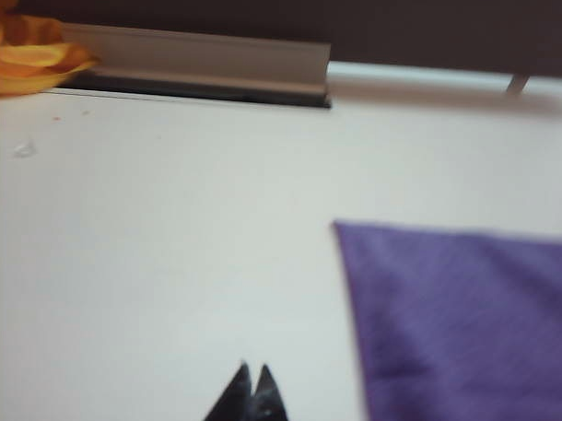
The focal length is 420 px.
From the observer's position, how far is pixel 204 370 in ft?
0.768

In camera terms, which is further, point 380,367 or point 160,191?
point 160,191

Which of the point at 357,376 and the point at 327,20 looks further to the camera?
the point at 327,20

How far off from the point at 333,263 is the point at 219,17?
429 millimetres

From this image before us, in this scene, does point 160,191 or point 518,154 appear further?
point 518,154

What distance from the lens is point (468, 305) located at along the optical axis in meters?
0.285

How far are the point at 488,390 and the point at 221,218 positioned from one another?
221 mm

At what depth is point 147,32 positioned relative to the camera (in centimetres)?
57.4

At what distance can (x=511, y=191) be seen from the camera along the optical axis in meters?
0.420

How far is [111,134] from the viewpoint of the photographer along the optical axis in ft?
1.450

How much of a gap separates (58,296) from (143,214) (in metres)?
0.094

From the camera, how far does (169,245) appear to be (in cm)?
31.2

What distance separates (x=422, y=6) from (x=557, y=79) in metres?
0.258

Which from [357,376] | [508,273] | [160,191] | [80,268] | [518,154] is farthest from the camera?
[518,154]

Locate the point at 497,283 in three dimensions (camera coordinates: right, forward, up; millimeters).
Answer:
(162, 308, -54)

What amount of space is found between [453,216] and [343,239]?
0.116 m

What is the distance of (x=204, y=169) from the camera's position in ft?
1.317

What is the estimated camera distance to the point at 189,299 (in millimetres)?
273

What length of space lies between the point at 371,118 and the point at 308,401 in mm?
391

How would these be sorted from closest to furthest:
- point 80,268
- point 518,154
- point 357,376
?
point 357,376, point 80,268, point 518,154

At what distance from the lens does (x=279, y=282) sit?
0.293 meters

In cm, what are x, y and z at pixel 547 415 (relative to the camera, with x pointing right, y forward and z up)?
(14.5, 22.1, -11.2)

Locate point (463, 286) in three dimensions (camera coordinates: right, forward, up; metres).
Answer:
(0.134, 0.302, -0.056)
